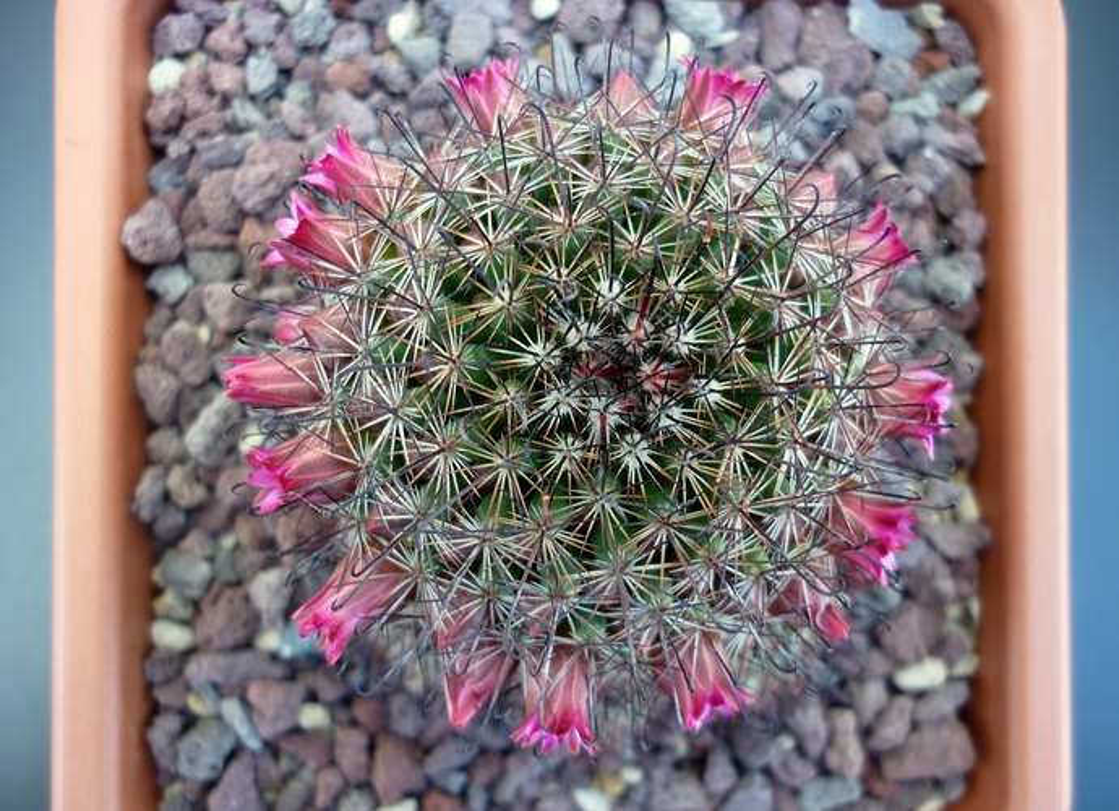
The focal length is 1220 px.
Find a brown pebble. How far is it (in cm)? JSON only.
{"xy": [394, 769], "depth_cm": 13.5}
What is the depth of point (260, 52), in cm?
14.4
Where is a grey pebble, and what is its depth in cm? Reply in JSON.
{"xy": [232, 667], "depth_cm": 13.6}
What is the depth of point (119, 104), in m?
0.134
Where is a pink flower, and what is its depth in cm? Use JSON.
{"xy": [351, 602], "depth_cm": 11.2}
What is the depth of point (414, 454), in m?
0.102
